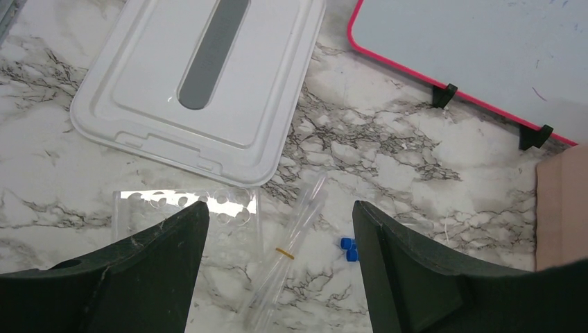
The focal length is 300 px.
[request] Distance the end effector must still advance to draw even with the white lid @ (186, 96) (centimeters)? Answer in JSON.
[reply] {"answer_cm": 19}
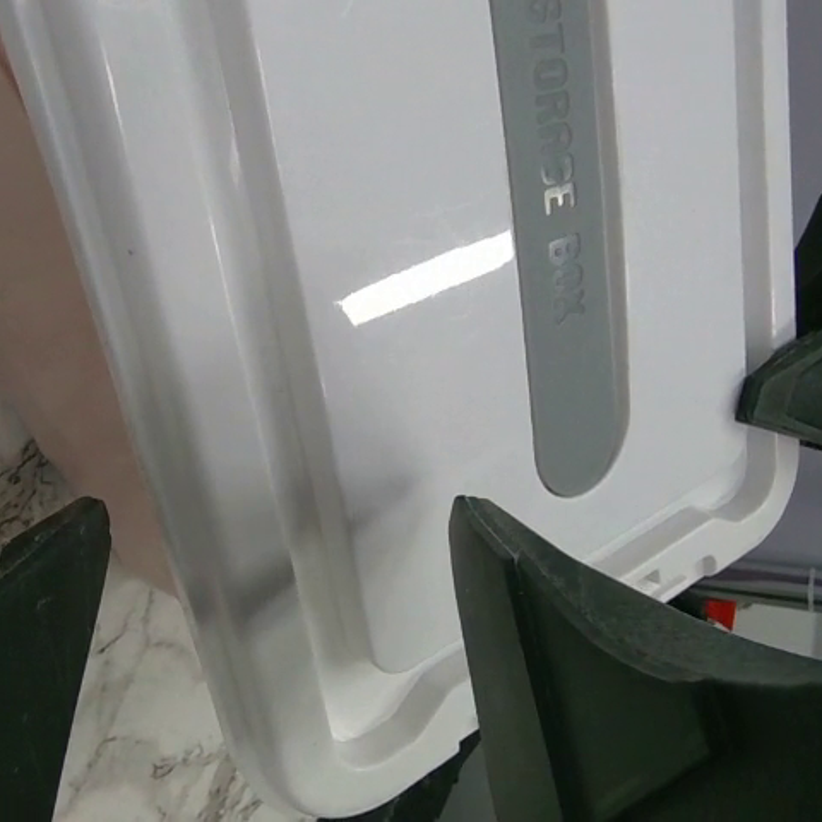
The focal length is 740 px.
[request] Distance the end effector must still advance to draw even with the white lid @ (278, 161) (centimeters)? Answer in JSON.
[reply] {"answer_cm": 3}
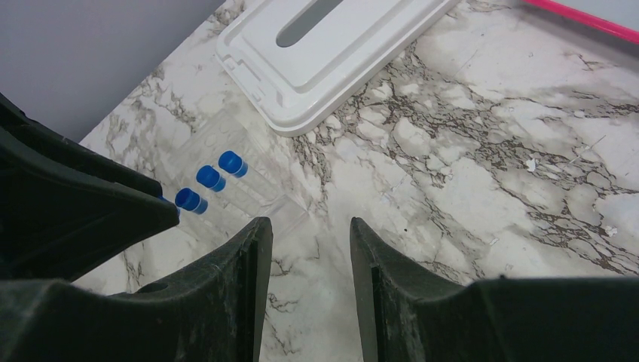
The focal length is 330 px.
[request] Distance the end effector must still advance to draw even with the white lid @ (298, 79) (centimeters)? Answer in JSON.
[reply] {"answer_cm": 20}
